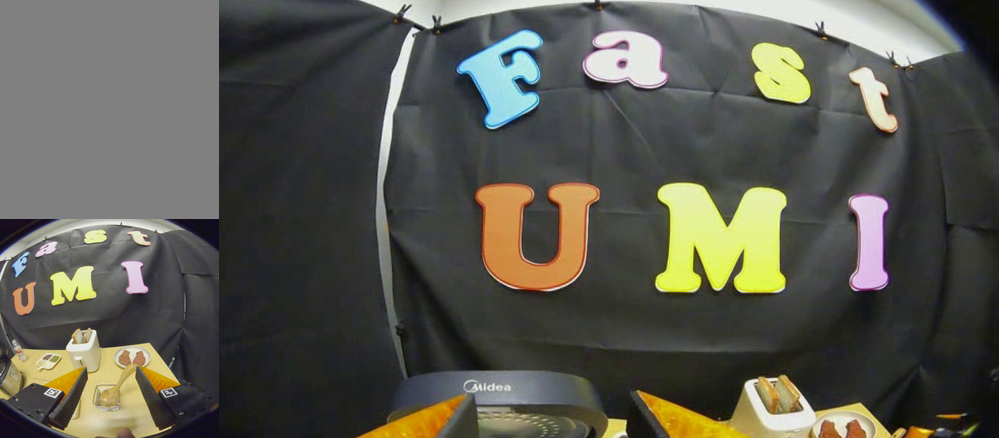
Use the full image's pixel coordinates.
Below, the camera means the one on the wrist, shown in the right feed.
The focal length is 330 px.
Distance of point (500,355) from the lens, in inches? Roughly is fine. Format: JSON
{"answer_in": 28}
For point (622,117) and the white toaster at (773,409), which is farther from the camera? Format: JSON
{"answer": "point (622,117)"}
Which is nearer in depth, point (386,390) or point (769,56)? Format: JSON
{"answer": "point (386,390)"}
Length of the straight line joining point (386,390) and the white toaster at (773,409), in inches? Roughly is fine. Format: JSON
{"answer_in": 37}
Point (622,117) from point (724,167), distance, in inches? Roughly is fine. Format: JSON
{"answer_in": 11}
